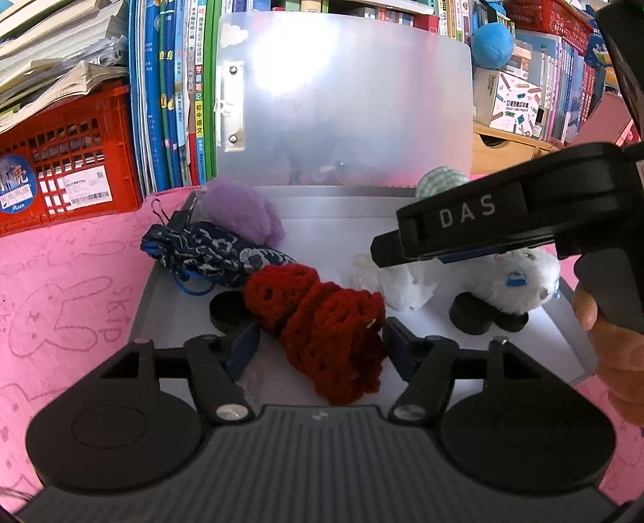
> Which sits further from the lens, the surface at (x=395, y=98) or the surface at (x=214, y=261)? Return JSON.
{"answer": "surface at (x=395, y=98)"}
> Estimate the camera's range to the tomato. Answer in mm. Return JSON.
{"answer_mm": null}
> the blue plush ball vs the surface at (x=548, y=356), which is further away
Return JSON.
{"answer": "blue plush ball"}
